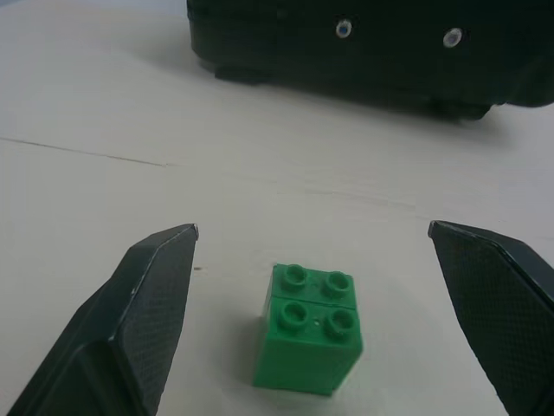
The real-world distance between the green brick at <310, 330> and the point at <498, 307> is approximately 5.5 centimetres.
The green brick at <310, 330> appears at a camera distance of 10.8 centimetres.
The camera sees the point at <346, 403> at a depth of 12.5 centimetres.
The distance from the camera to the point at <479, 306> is 7.8 centimetres.
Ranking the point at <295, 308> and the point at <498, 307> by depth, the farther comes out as the point at <295, 308>.
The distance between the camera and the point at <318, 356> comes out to 11.0 centimetres.
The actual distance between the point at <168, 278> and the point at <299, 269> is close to 5.8 centimetres.
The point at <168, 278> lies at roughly 7.8 centimetres from the camera.
